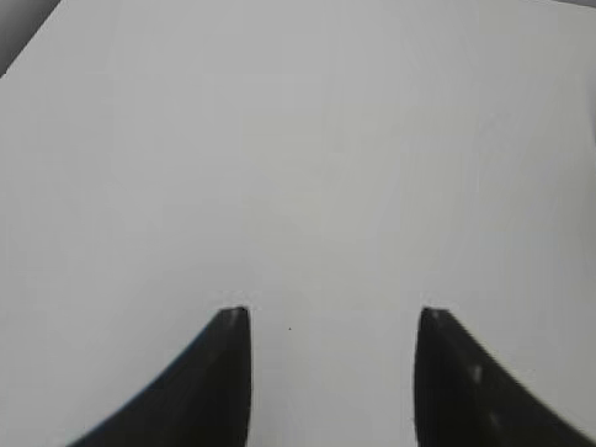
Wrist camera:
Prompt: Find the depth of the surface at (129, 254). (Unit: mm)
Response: The surface at (129, 254) sits about 417 mm away.

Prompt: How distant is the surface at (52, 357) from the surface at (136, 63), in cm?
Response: It comes to 28.1 cm.

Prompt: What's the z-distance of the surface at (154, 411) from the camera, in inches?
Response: The camera is 3.2 in from the surface at (154, 411).

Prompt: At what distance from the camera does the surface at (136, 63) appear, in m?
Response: The depth is 0.542 m.

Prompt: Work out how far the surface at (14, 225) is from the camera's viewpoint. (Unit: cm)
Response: 42.2 cm or so.

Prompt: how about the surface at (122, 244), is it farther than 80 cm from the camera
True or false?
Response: false

